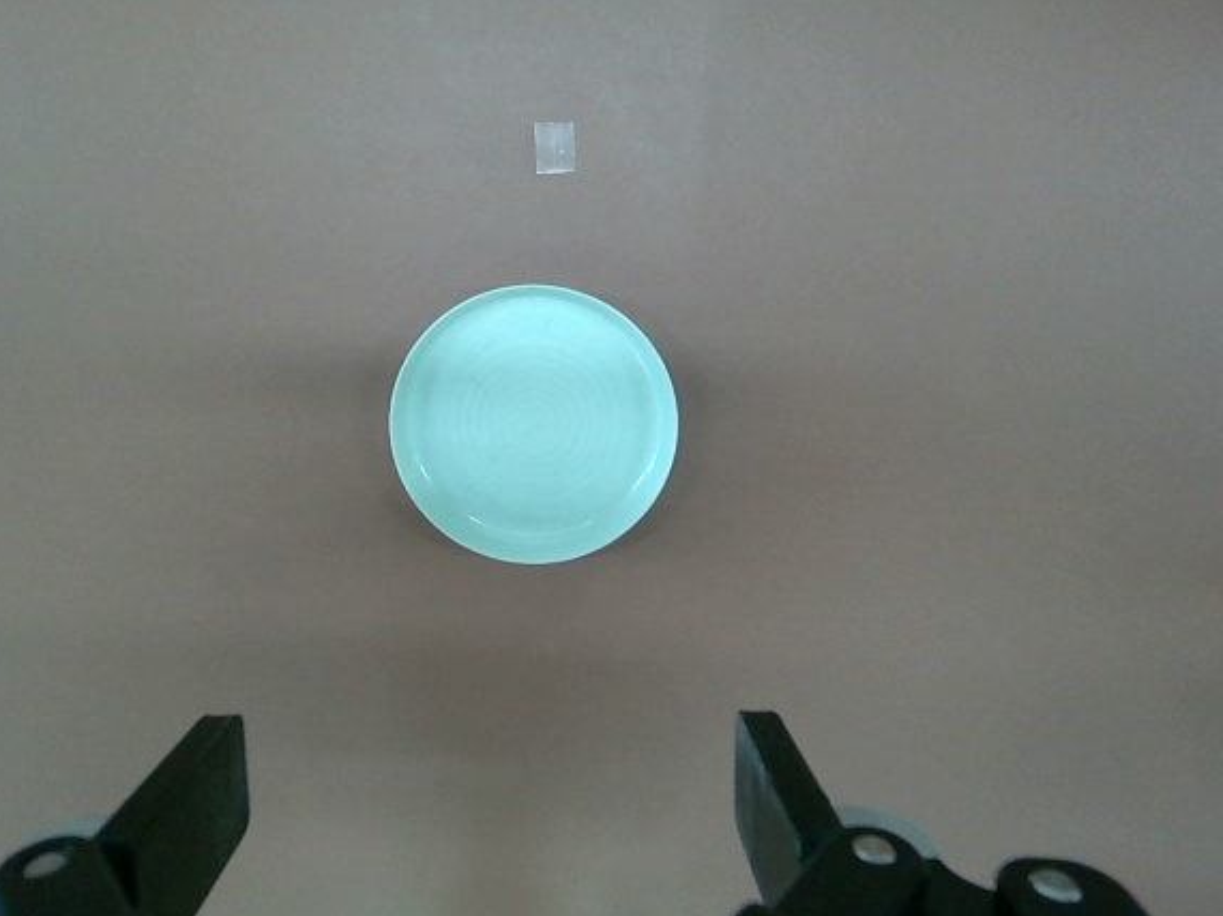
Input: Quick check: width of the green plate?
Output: 18.3 cm
